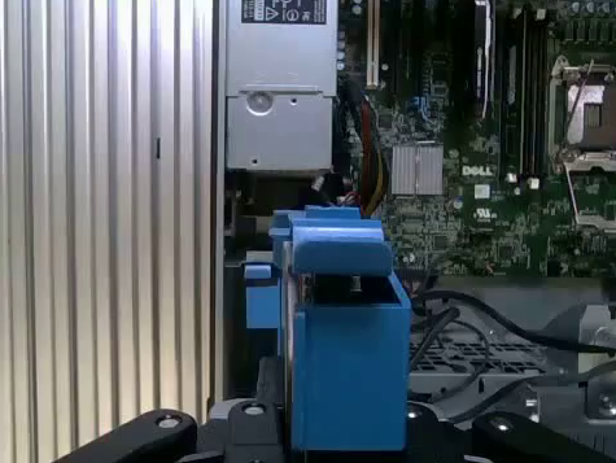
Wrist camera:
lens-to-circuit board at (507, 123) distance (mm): 449
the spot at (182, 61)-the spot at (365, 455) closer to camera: spot at (365, 455)
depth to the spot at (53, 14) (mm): 453
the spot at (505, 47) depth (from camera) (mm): 444
